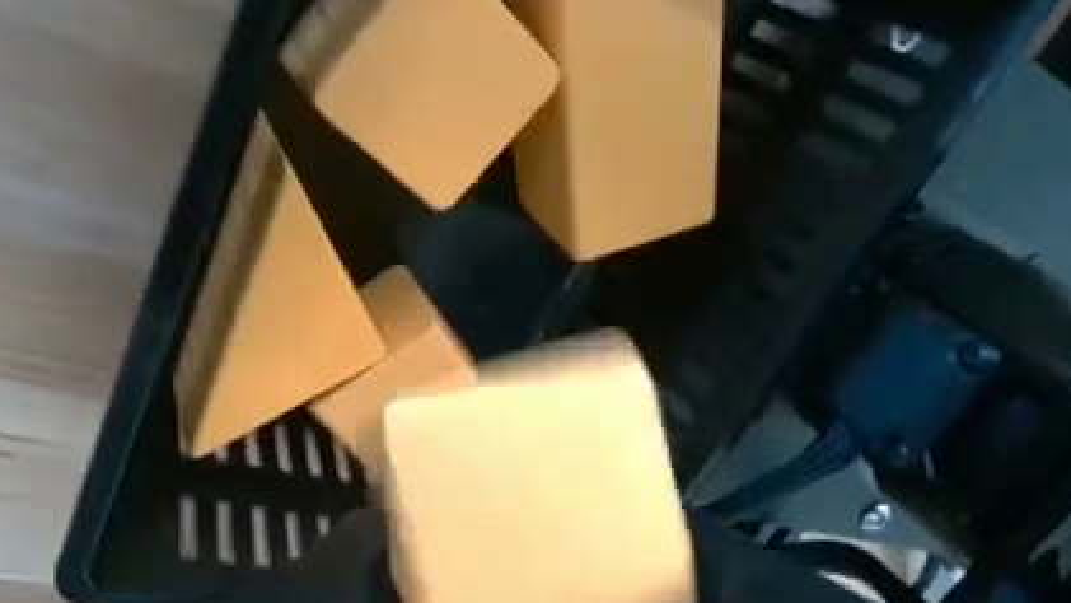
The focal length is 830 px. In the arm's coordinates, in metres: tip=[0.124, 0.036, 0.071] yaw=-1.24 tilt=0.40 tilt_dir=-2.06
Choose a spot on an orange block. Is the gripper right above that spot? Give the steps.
Orange block: at (532, 512)
Where the gripper would land: (419, 303)
Gap right in the image ≈ -0.006 m (measured parallel to the ground, though from here the point appears right of the landing spot)
Gap up in the image ≈ 0.017 m (measured parallel to the ground, though from here the point appears below the landing spot)
Image right, in the arm's axes = (cos(yaw), sin(yaw)) = (cos(-1.24), sin(-1.24)) = (0.325, -0.946)
Image up, in the arm's axes = (-sin(yaw), cos(yaw)) = (0.946, 0.325)
Move = gap right · image right + gap up · image up = -0.006 · (0.325, -0.946) + 0.017 · (0.946, 0.325) = (0.014, 0.011) m
New position = tip + move = (0.124, 0.036) + (0.014, 0.011) = (0.138, 0.047) m
Distance to move = √(0.014² + 0.011²) = 0.018 m
Lined up (within 0.02 m)? 0.018 < 0.02, so yes
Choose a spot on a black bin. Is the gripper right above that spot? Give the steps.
Black bin: at (174, 512)
Where the gripper would land: (419, 303)
Gap right in the image ≈ -0.050 m
Gap up in the image ≈ -0.024 m
Image right, in the arm's axes = (cos(yaw), sin(yaw)) = (cos(-1.24), sin(-1.24)) = (0.325, -0.946)
Image up, in the arm's axes = (-sin(yaw), cos(yaw)) = (0.946, 0.325)
Move = gap right · image right + gap up · image up = -0.050 · (0.325, -0.946) + (-0.024) · (0.946, 0.325) = (-0.039, 0.040) m
New position = tip + move = (0.124, 0.036) + (-0.039, 0.040) = (0.085, 0.076) m
Distance to move = √((-0.039)² + 0.040²) = 0.056 m
Lined up (within 0.02 m)? 0.056 ≥ 0.02, so no
